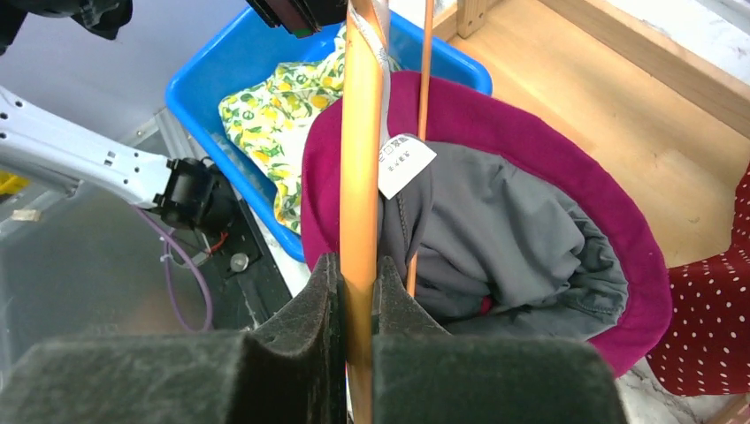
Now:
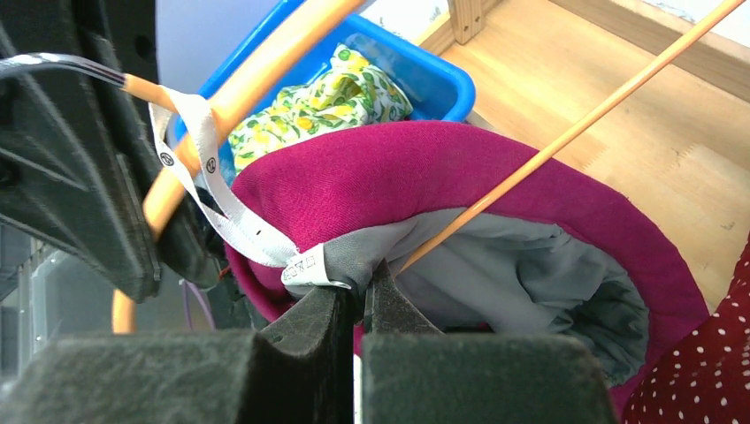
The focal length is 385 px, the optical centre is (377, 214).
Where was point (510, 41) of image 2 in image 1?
[510, 39]
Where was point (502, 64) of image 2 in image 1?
[502, 60]
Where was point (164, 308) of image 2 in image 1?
[143, 286]
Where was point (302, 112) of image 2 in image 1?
[320, 90]
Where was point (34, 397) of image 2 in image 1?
on the gripper
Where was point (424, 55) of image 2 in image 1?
[442, 45]
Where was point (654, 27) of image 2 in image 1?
[642, 42]
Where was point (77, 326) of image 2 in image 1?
[33, 304]
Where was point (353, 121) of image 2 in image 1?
hidden
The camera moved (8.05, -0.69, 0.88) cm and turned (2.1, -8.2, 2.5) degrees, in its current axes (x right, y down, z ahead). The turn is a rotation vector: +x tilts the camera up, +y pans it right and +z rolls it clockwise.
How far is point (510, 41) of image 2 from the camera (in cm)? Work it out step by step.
Same point in image 1: (510, 39)
Lens distortion: small
Corrected for the turn = (510, 39) rotated by (-2.1, 8.2, -2.5) degrees = (564, 39)
Disparity in x = 564 - 510 = 54 px
Pixels from centre = 564 - 377 = 187 px
Depth = (focal length * move right - pixels from centre * move ahead) / disparity = (385 * 8.05 - 187 * 0.88) / 54 = (3099.25 - 164.56) / 54 = 2934.69 / 54 = 54.3 cm
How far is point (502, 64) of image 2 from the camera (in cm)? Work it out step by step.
Same point in image 1: (502, 60)
Lens distortion: small
Corrected for the turn = (502, 60) rotated by (-2.1, 8.2, -2.5) degrees = (557, 61)
Disparity in x = 557 - 502 = 55 px
Pixels from centre = 557 - 377 = 180 px
Depth = (focal length * move right - pixels from centre * move ahead) / disparity = (385 * 8.05 - 180 * 0.88) / 55 = (3099.25 - 158.4) / 55 = 2940.85 / 55 = 53.5 cm
